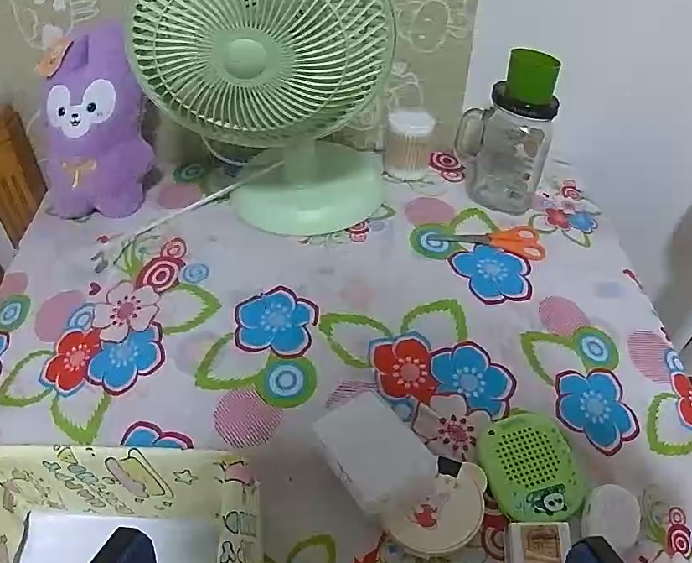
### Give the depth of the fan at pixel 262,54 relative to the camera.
35.6cm.

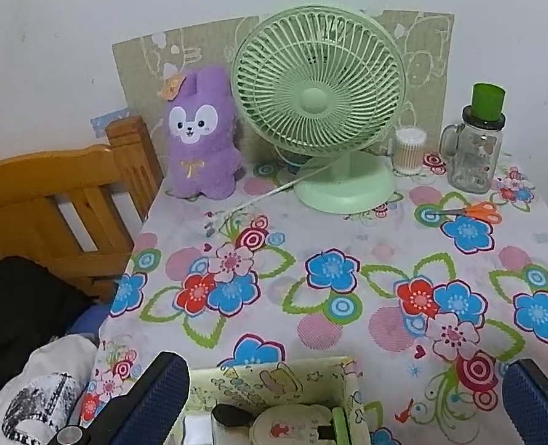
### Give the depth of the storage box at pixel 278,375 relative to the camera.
30.8cm.

